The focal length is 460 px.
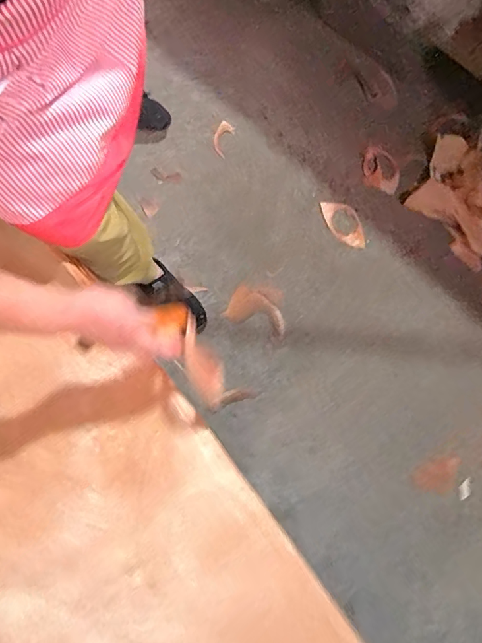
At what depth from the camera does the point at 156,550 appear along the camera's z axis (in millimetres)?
642

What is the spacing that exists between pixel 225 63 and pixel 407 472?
1.262 meters

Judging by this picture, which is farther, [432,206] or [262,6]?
[262,6]

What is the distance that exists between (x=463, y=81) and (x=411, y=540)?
1119 millimetres

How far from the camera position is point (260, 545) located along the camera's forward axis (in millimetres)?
632

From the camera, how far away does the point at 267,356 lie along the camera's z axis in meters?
1.095

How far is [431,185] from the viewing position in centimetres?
120.3

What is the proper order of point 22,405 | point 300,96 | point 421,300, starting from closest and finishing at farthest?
1. point 22,405
2. point 421,300
3. point 300,96

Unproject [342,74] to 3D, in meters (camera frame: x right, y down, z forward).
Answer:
(0.311, -0.755, 1.310)

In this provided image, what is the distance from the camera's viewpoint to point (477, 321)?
1093 mm

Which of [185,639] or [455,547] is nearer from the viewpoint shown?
[185,639]

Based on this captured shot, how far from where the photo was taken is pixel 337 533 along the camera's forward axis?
991mm

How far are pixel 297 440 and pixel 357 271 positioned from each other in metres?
0.436

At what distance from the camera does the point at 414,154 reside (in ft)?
4.060

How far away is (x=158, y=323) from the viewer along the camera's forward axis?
1.903 ft

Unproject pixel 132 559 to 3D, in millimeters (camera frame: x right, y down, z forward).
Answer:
(-142, 308, 643)

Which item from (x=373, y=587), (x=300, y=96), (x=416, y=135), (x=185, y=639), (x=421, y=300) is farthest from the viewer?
(x=300, y=96)

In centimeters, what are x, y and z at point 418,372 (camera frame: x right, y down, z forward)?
(41.9, 11.5, 108.3)

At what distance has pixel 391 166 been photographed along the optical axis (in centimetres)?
123.0

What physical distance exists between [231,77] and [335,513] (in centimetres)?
125.1

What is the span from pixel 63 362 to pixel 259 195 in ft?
2.376

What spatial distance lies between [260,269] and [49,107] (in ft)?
2.327

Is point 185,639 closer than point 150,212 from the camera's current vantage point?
Yes
